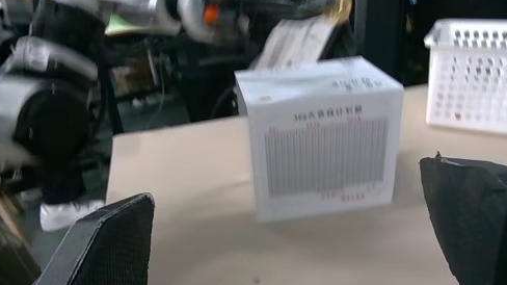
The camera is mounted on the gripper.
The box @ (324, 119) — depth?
Looks like 41.5 cm.
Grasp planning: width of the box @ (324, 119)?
The box @ (324, 119): about 15.4 cm.
